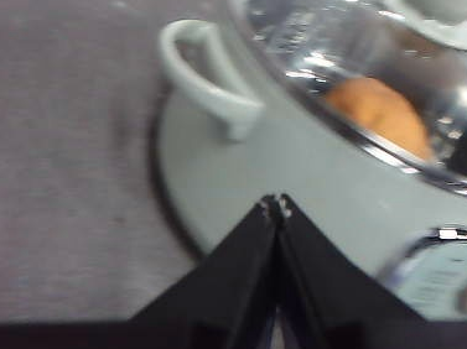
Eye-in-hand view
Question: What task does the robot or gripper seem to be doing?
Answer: Possibly reaching toward a lidded pot

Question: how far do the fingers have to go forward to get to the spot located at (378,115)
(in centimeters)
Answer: 21.1 cm

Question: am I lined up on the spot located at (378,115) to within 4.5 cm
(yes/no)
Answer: No

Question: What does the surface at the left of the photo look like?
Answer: A plain, dark greyish surface

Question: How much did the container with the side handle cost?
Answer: The photo doesn't show its price, so I can't tell.

